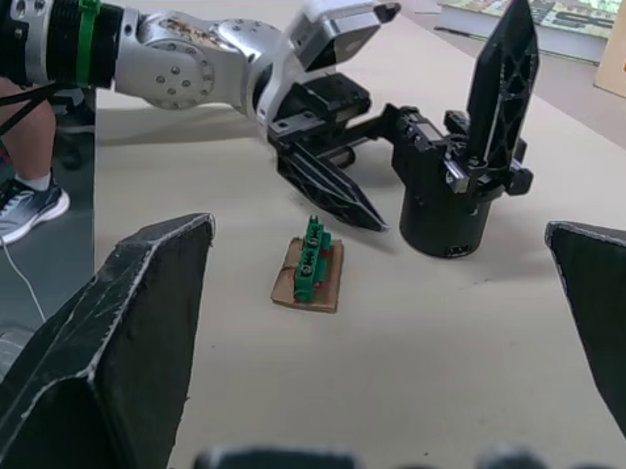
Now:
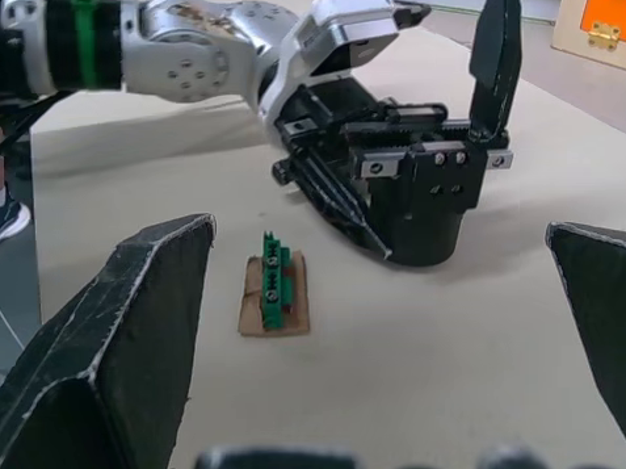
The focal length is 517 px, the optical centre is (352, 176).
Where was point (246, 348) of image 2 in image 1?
[275, 319]
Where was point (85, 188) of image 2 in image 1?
[142, 162]
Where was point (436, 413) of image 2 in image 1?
[452, 395]
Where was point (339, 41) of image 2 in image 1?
moved
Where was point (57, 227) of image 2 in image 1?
[113, 192]
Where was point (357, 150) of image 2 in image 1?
moved
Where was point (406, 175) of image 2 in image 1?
moved
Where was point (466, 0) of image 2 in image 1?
hidden
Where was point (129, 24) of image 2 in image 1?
moved
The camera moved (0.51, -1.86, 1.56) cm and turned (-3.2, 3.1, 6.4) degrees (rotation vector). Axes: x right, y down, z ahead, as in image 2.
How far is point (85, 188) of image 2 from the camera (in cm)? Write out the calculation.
Same point in image 1: (142, 162)
Lens distortion: small
Without the rotation = (142, 162) rotated by (3.2, -3.1, -6.4) degrees = (106, 158)
Shift in y = 158 - 188 = -30 px
Pixels from centre = 158 - 176 = -18 px
Depth = (focal length * move down - pixels from centre * move ahead) / shift = (517 * (-1.86) - (-18) * 1.56) / (-30) = (-961.62 - (-28.08)) / (-30) = -933.54 / (-30) = 31.1 cm
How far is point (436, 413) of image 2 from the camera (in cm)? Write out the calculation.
Same point in image 1: (452, 395)
Lens distortion: small
Without the rotation = (452, 395) rotated by (3.2, -3.1, -6.4) degrees = (443, 349)
Shift in y = 349 - 413 = -64 px
Pixels from centre = 349 - 176 = 173 px
Depth = (focal length * move down - pixels from centre * move ahead) / shift = (517 * (-1.86) - 173 * 1.56) / (-64) = (-961.62 - 269.88) / (-64) = -1231.5 / (-64) = 19.2 cm
